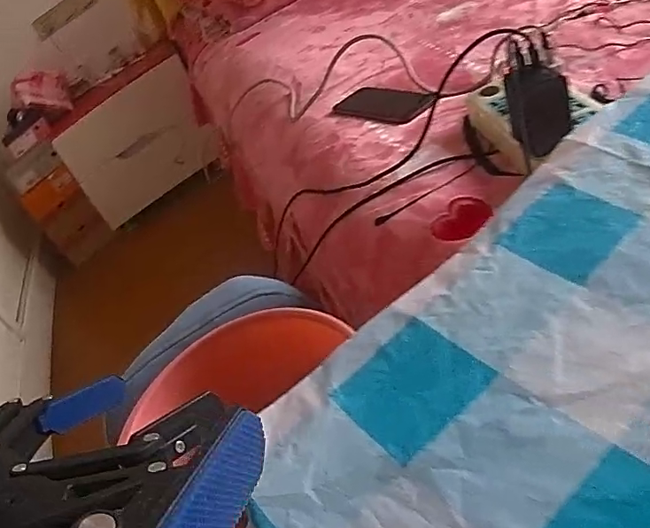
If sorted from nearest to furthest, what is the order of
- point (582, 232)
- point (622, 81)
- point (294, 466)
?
point (294, 466)
point (582, 232)
point (622, 81)

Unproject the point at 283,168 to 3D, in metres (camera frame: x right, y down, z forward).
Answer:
(-0.057, -0.125, 0.722)

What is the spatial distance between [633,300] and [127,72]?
1879 mm

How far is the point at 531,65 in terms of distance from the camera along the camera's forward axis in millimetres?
386

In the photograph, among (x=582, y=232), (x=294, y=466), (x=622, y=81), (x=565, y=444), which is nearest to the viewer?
(x=565, y=444)

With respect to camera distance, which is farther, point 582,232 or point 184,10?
point 184,10

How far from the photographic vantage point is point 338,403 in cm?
23.6

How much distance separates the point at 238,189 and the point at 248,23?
583 millimetres

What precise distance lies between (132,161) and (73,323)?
0.553 meters

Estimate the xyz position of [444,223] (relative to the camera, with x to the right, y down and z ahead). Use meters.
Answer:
(0.095, -0.032, 0.428)

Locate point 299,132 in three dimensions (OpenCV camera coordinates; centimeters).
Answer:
(-3.8, -17.5, 72.5)

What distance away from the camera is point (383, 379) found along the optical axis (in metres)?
0.235

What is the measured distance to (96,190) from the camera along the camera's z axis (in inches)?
68.01

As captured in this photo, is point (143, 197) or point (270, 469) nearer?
point (270, 469)

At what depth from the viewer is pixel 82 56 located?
183.2cm

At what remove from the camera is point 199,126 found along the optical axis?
1.692m

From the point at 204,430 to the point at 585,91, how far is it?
502mm

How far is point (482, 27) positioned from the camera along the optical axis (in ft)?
2.487

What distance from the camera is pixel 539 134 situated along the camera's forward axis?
1.331 feet

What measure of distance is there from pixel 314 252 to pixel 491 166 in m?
0.205

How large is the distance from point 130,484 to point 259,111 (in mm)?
774

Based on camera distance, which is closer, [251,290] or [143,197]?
[251,290]

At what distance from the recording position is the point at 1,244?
65.42 inches
